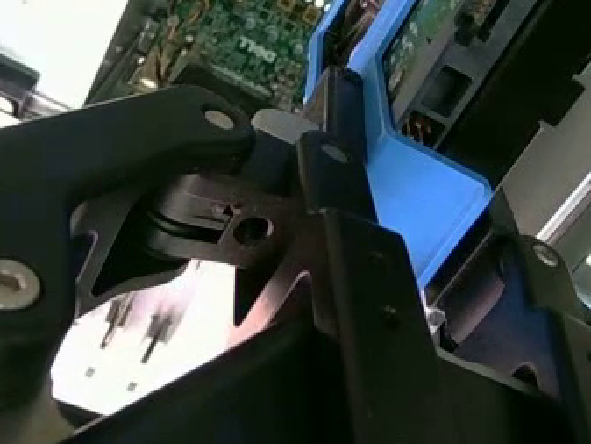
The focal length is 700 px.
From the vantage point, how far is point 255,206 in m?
0.11

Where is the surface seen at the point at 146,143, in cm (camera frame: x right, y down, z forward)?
(-2.1, -1.1, 9.9)

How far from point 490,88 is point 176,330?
0.53 meters

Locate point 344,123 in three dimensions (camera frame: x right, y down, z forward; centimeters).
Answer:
(1.0, -1.9, 13.5)

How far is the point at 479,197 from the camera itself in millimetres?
128

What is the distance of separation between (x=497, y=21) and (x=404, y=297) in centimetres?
5.8

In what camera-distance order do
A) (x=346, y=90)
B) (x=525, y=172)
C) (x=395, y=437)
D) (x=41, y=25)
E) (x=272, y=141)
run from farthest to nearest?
(x=525, y=172)
(x=41, y=25)
(x=346, y=90)
(x=272, y=141)
(x=395, y=437)

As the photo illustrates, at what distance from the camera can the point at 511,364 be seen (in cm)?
10.8

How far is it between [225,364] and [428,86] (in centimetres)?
7.0

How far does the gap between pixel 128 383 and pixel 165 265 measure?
1.906 ft

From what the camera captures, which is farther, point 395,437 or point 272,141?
point 272,141

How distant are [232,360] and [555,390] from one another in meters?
0.04

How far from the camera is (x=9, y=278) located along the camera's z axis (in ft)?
0.24

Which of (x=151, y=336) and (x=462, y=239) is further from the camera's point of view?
(x=151, y=336)

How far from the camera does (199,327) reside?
2.030 ft

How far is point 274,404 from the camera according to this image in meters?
0.08

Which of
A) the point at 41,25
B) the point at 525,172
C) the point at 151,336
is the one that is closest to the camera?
the point at 41,25

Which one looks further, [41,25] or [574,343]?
[41,25]

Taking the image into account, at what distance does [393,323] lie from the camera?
0.272 ft

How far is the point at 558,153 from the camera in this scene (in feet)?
1.27

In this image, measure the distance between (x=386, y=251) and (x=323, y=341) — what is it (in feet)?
0.06

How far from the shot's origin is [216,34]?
0.45 meters

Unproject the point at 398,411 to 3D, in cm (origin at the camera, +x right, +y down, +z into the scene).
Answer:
(1.1, 2.0, 7.2)
